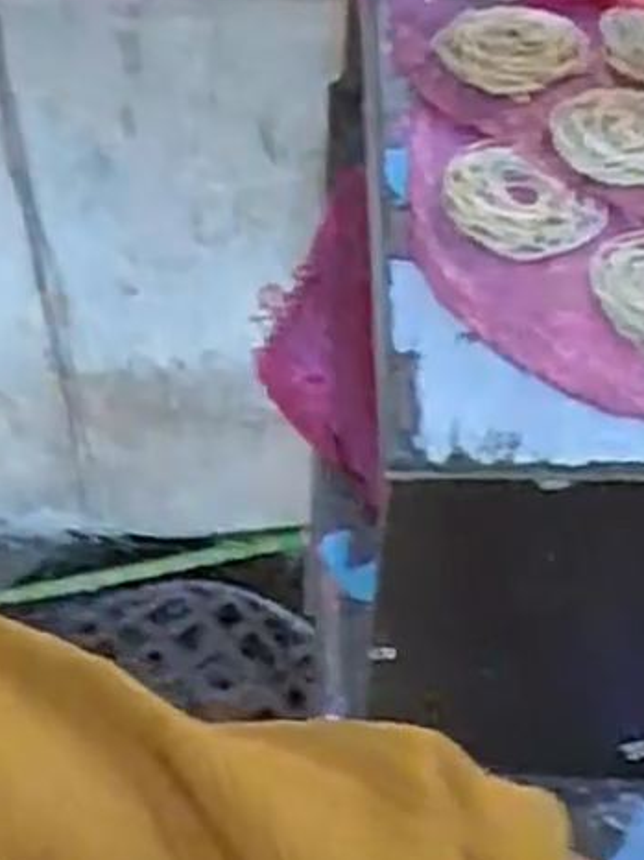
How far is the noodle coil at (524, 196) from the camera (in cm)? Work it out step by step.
Edges: (451, 158), (584, 246)
Real span ≈ 7.1 cm
Apparent span = √((584 - 451)² + (246 - 158)²) = 159 px
Focal length ≈ 1360 px
Depth = focal length × real span / apparent span = 1360 × 7.1 / 159 = 60.7 cm
